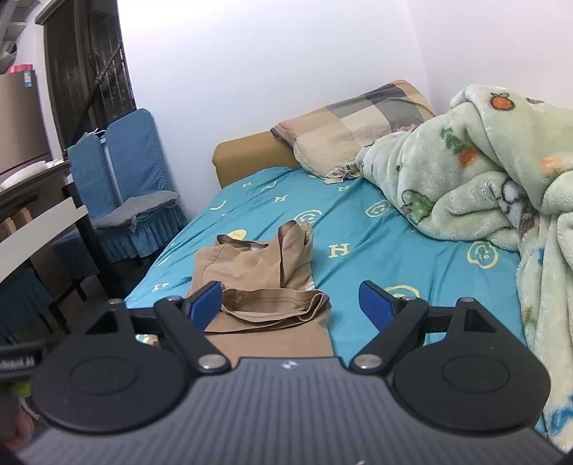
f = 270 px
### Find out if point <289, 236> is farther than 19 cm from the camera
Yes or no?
yes

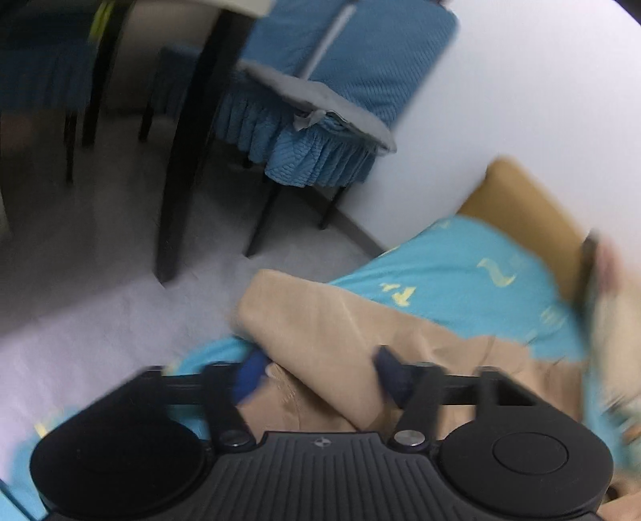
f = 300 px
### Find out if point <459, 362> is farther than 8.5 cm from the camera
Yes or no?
yes

